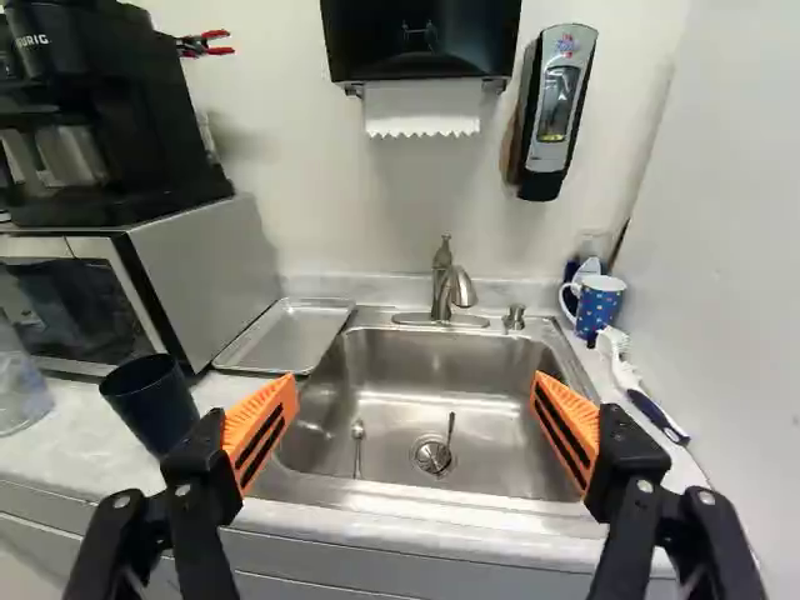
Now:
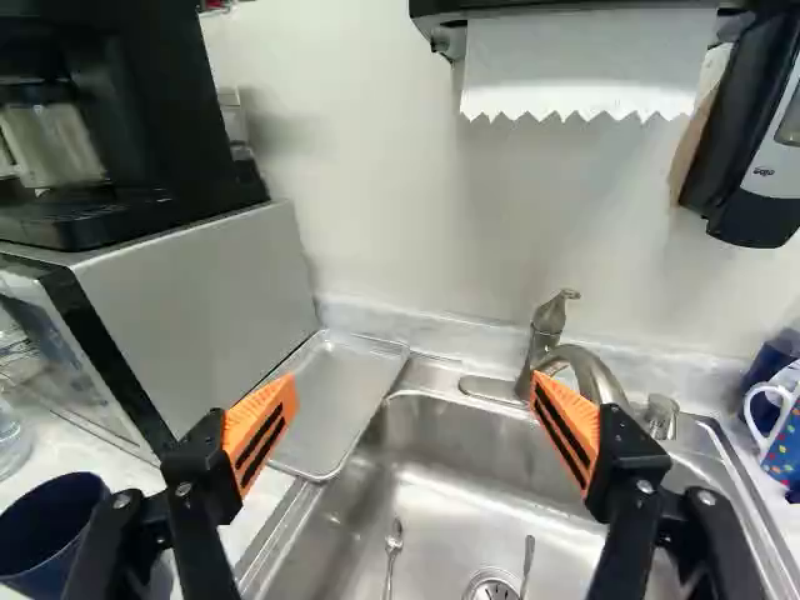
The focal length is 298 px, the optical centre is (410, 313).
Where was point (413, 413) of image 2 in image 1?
[362, 342]
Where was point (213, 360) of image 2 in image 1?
[202, 310]
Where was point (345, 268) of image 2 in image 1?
[296, 244]
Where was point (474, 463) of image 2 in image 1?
[413, 376]
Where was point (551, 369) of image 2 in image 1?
[450, 288]
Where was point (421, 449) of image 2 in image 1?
[373, 375]
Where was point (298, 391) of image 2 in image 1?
[269, 339]
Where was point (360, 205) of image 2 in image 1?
[304, 191]
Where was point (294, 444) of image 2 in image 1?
[274, 367]
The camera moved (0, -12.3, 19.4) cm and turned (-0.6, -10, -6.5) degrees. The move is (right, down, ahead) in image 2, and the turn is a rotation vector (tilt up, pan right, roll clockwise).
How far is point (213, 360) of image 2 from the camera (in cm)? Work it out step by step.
In image 1: (202, 310)
Lens distortion: small
Without the rotation = (202, 310) rotated by (0.6, 10, 6.5) degrees = (273, 289)
Parallax in y = 289 - 360 = -71 px
Pixels from centre = 289 - 313 = -24 px
Depth = (focal length * move down - pixels from centre * move ahead) / parallax = (298 * (-12.3) - (-24) * 19.4) / (-71) = (-3665.4 - (-465.6)) / (-71) = -3199.8 / (-71) = 45.1 cm
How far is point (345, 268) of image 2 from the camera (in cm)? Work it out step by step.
In image 1: (296, 244)
Lens distortion: small
Without the rotation = (296, 244) rotated by (0.6, 10, 6.5) degrees = (360, 235)
Parallax in y = 235 - 268 = -33 px
Pixels from centre = 235 - 313 = -78 px
Depth = (focal length * move down - pixels from centre * move ahead) / parallax = (298 * (-12.3) - (-78) * 19.4) / (-33) = (-3665.4 - (-1513.2)) / (-33) = -2152.2 / (-33) = 65.2 cm
